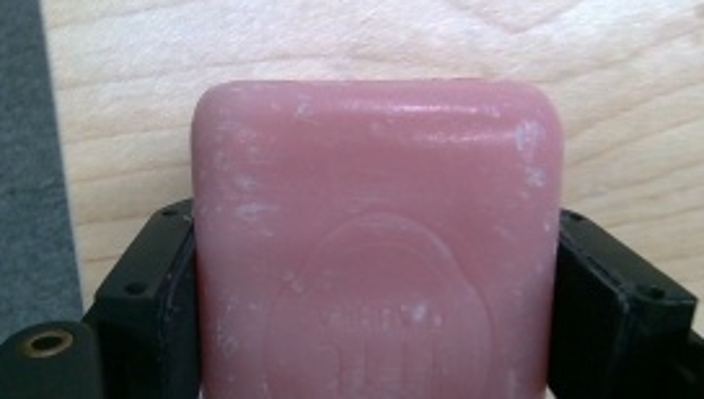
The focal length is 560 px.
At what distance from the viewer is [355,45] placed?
4.39 inches

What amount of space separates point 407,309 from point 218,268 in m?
0.026

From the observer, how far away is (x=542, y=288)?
7.8 centimetres

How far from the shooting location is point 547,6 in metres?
0.114

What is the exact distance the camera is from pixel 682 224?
118 mm

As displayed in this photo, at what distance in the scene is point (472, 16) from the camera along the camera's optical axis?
113 millimetres

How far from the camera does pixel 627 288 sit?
7.1 centimetres

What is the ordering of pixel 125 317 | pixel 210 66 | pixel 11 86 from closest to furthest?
pixel 125 317, pixel 210 66, pixel 11 86

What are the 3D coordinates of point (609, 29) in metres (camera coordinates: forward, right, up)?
(0.115, 0.050, 0.033)

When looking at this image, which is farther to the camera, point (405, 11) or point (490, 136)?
point (405, 11)

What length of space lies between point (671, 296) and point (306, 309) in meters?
0.045

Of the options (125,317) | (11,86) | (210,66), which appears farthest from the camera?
(11,86)

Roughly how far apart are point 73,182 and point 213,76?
1.39 inches

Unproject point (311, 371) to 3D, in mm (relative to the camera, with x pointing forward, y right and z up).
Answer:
(74, -5, -23)

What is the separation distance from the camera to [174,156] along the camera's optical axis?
0.361 ft

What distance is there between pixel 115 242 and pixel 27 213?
0.752m

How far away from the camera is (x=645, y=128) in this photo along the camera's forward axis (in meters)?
0.116

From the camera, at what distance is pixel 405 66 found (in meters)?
0.112

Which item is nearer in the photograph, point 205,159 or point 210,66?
point 205,159

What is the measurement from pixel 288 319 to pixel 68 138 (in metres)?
0.066

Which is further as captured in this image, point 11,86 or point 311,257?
point 11,86

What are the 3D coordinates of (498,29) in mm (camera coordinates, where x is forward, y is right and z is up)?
(113, 28, 33)
